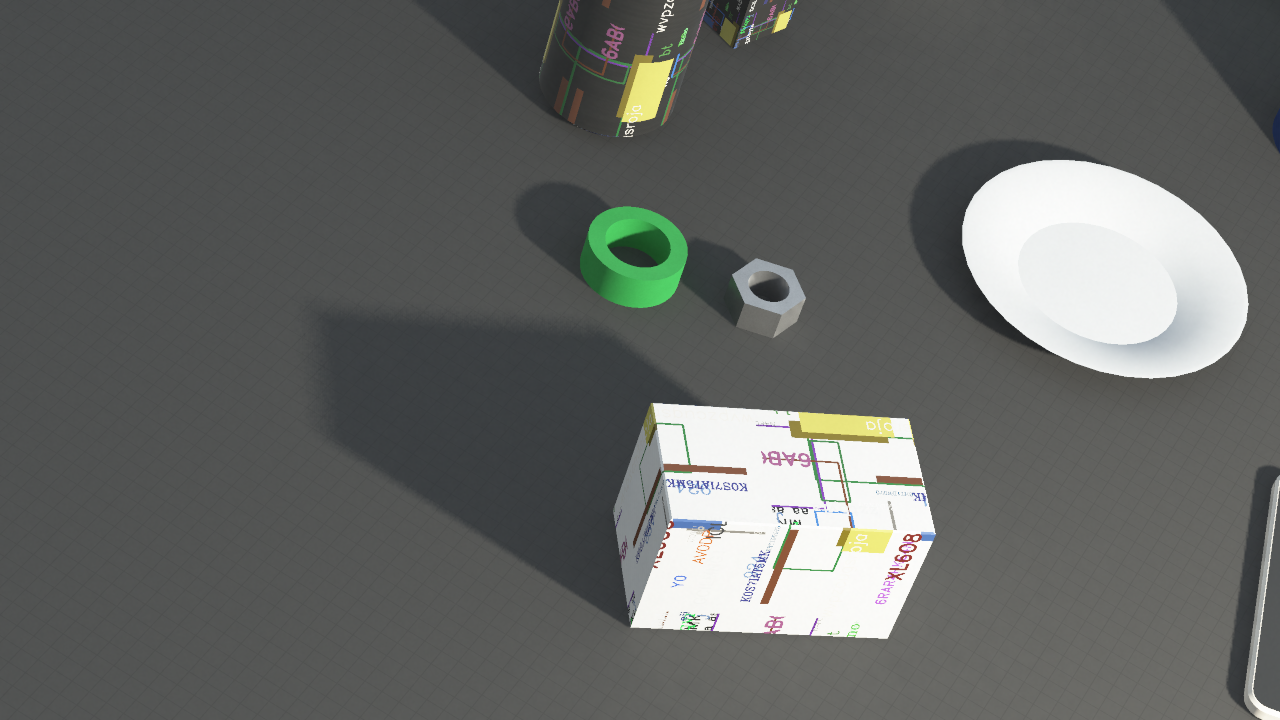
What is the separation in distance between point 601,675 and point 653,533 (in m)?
0.065

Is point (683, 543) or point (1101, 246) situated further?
point (1101, 246)

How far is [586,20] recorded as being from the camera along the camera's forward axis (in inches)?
61.77

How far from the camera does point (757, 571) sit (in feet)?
4.564

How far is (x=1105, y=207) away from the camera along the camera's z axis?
5.436 ft

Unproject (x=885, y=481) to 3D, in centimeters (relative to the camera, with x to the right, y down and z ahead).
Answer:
(10.6, 5.2, 140.1)

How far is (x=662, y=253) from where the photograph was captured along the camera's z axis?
1560 mm

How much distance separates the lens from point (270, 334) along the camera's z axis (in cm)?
147.8

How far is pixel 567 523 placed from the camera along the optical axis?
1.443 m

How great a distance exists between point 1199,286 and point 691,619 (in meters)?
0.371

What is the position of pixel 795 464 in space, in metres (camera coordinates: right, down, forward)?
(0.067, 0.045, 1.395)

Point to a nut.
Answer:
[767,286]

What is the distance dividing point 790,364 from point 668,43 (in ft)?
0.553

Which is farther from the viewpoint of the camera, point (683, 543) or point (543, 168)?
point (543, 168)

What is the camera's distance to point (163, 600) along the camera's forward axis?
136.3cm

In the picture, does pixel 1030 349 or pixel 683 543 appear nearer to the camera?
pixel 683 543

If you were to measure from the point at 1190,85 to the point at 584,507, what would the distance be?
0.491 meters

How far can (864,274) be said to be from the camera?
5.234 feet
